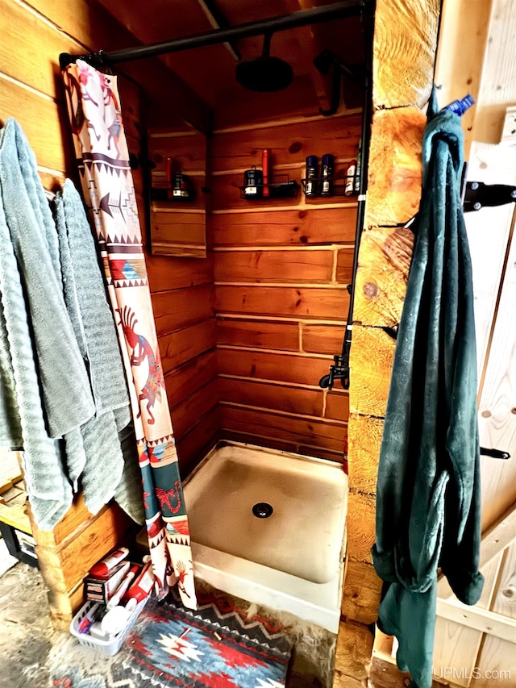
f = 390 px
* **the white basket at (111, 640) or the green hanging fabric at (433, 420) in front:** green hanging fabric
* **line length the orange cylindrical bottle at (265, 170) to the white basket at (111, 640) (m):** 1.6
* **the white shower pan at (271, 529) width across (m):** 0.8
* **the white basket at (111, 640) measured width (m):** 0.2
